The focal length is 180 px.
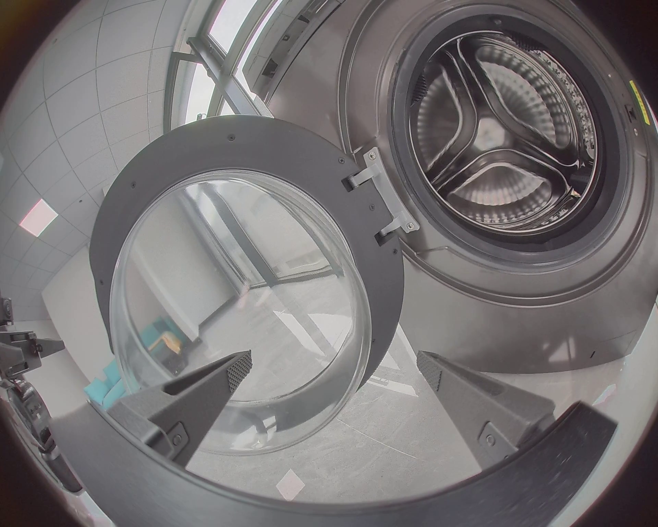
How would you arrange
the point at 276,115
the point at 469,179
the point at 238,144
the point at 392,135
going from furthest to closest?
the point at 276,115 > the point at 469,179 > the point at 392,135 > the point at 238,144

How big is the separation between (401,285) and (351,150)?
0.660 feet

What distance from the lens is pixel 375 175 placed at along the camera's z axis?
21.5 cm

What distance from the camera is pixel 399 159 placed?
7.70 inches

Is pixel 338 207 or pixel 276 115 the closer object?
pixel 338 207

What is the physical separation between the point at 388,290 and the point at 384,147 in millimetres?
186

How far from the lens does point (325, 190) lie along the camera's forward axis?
190 mm

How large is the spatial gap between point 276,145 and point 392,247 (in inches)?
7.16

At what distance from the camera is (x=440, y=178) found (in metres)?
0.23

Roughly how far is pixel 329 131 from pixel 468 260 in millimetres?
270

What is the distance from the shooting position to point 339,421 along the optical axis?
41.5cm

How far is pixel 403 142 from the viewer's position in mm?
179

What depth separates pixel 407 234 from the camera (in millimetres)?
253

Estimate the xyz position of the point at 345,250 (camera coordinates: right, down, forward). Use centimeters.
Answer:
(1.8, -1.4, 20.6)

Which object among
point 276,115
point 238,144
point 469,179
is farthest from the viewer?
point 276,115

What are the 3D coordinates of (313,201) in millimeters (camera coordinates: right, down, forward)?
(-18, -67, 188)

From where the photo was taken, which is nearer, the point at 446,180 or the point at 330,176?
the point at 330,176

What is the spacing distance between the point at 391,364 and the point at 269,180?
1.938 feet

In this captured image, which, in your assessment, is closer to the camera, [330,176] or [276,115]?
[330,176]

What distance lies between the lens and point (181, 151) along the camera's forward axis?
14.2 centimetres

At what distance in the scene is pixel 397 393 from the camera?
1.339 feet

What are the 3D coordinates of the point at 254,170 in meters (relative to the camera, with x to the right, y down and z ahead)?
(-0.080, -0.099, 0.169)

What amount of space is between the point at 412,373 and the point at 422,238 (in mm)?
416
